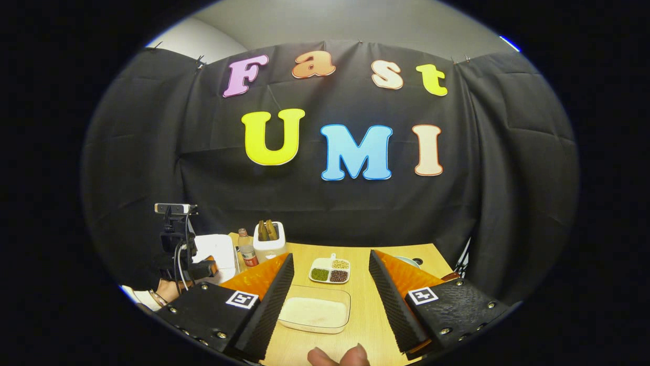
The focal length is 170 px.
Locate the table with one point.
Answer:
(366,312)

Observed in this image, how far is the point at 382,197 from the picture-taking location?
0.794 metres

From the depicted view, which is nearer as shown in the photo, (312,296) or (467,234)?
(312,296)

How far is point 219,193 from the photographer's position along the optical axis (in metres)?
0.804

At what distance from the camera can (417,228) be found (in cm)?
79.6

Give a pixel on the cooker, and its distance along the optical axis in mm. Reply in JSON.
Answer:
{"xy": [217, 251], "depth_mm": 462}

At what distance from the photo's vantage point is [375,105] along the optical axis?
28.63 inches

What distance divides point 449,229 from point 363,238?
0.520 metres

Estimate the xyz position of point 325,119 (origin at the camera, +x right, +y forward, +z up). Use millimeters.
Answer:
(1, 746, 336)

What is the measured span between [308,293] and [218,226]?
2.331 ft

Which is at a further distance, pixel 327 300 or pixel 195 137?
pixel 195 137

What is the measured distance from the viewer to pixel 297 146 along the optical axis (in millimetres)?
760

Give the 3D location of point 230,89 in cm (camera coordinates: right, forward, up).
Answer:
(-52.6, 68.1, 58.6)

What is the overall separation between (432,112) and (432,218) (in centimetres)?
66.3

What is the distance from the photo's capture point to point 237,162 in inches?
30.43

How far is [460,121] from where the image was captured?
687 millimetres

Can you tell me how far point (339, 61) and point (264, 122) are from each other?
552 millimetres

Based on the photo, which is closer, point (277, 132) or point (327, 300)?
point (327, 300)

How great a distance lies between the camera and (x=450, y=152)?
2.364ft
